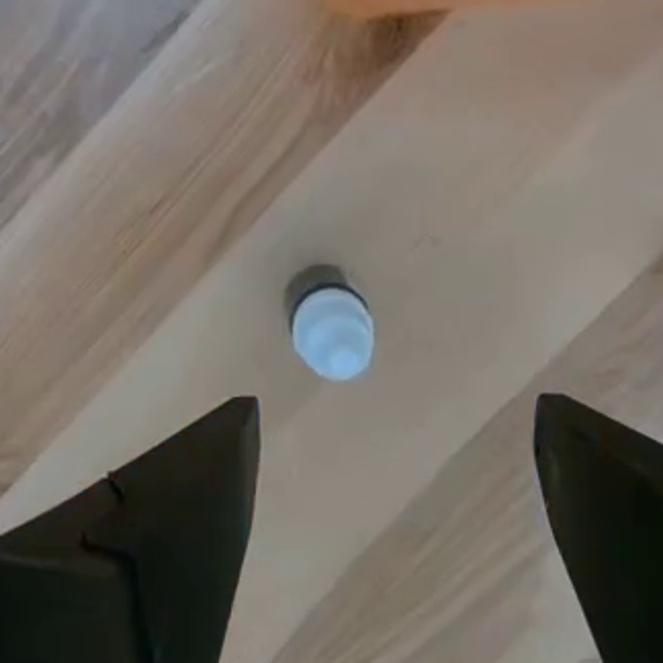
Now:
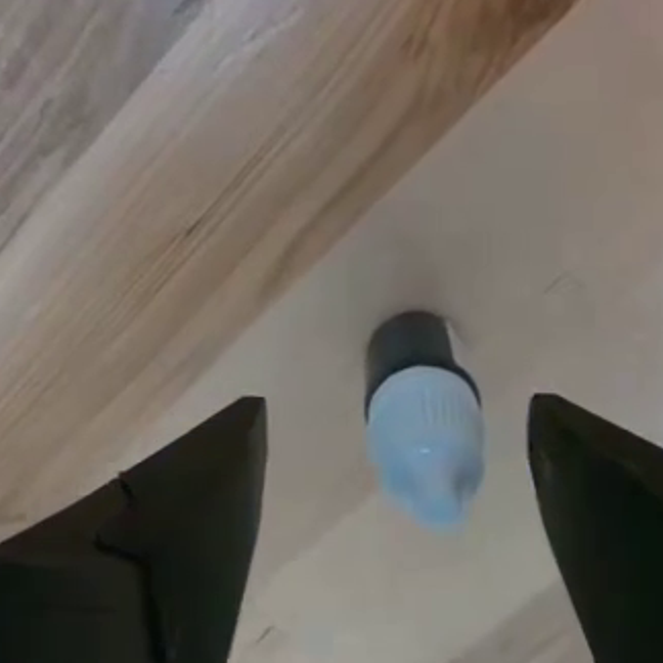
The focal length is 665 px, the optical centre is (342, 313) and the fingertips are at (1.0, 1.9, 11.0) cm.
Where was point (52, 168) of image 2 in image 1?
[45, 165]
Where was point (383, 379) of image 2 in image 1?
[300, 302]
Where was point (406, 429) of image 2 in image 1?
[319, 332]
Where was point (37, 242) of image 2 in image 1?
[32, 222]
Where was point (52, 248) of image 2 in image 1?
[44, 226]
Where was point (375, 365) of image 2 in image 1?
[293, 300]
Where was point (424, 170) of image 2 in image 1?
[323, 160]
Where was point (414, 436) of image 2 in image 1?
[324, 332]
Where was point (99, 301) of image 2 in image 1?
[82, 266]
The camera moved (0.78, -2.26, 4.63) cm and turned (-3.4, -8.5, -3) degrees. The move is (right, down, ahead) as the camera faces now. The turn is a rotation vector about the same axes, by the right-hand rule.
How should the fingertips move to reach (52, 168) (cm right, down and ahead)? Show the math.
Match in image 1: (45, 165)
Lens distortion: small
Without the rotation = (45, 165) rotated by (3.4, 8.5, 3) degrees = (162, 119)
Shift in x = 162 - 52 = 110 px
Pixels from centre = 162 - 342 = -180 px
Depth = (focal length * move right - pixels from centre * move ahead) / shift = (665 * 0.78 - (-180) * 4.63) / 110 = (518.7 - (-833.4)) / 110 = 1352.1 / 110 = 12.3 cm
Right of the camera = (x - centre x) * depth / focal length = (52 - 342) * 12.3 / 665 = -5.4 cm
Down from the camera = (y - centre y) * depth / focal length = (168 - 313) * 12.3 / 665 = -2.7 cm
From the fingertips = (right, down, depth) - fingertips = (-5.4, -2.7, 12.3) - (1.0, 1.9, 11.0) = (-6.4, -4.6, 1.3) cm
Would closing now pinch that exact spot? no
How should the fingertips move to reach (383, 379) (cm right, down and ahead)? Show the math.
Match in image 1: (300, 302)
Lens distortion: small
Without the rotation = (300, 302) rotated by (3.4, 8.5, 3) degrees = (401, 263)
Shift in y = 263 - 379 = -116 px
Pixels from centre = 263 - 313 = -50 px
Depth = (focal length * move down - pixels from centre * move ahead) / shift = (665 * (-2.26) - (-50) * 4.63) / (-116) = (-1502.9 - (-231.5)) / (-116) = -1271.4 / (-116) = 11.0 cm
Right of the camera = (x - centre x) * depth / focal length = (383 - 342) * 11.0 / 665 = 0.7 cm
Down from the camera = (y - centre y) * depth / focal length = (379 - 313) * 11.0 / 665 = 1.1 cm
From the fingertips = (right, down, depth) - fingertips = (0.7, 1.1, 11.0) - (1.0, 1.9, 11.0) = (-0.3, -0.8, 0.0) cm
Would closing now pinch that exact spot? yes
